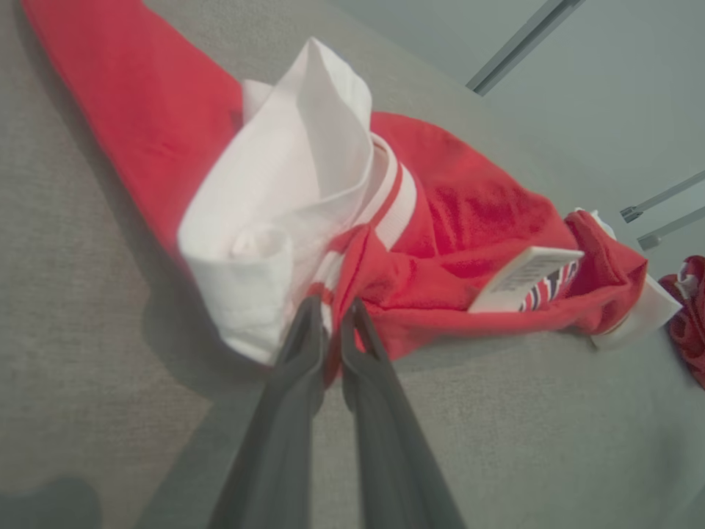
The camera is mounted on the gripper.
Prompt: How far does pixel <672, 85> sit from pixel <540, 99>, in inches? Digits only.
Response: 13.6

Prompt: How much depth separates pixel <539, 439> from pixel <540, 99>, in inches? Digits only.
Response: 24.8

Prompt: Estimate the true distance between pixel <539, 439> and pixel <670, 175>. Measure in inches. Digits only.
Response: 55.5

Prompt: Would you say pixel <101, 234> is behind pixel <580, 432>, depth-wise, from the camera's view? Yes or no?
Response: no

